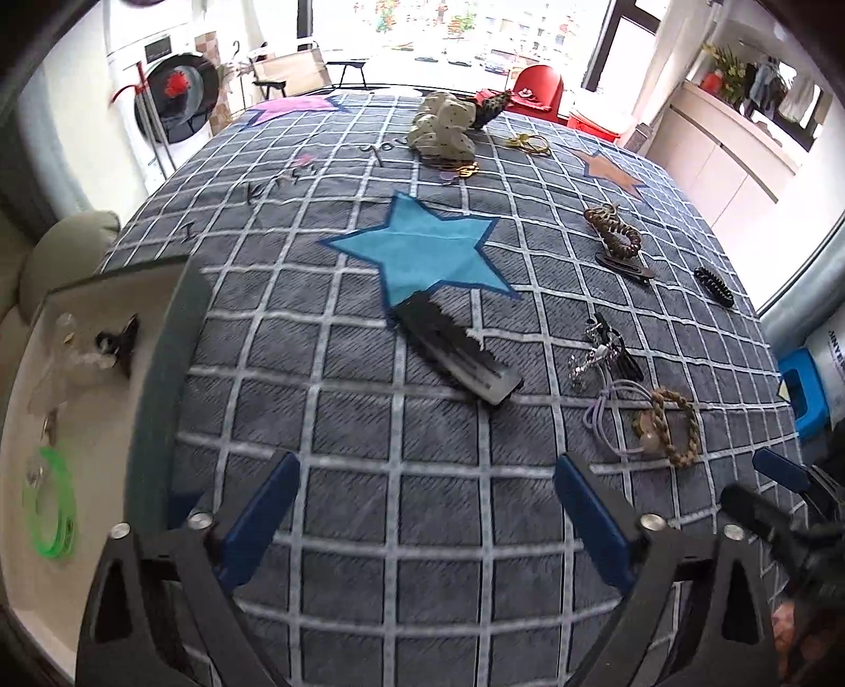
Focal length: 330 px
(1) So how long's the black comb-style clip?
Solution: About 78 millimetres.
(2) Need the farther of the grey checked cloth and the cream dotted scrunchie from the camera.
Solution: The cream dotted scrunchie.
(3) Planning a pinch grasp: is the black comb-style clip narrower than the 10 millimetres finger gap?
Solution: No.
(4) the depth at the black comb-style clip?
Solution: About 171 millimetres.
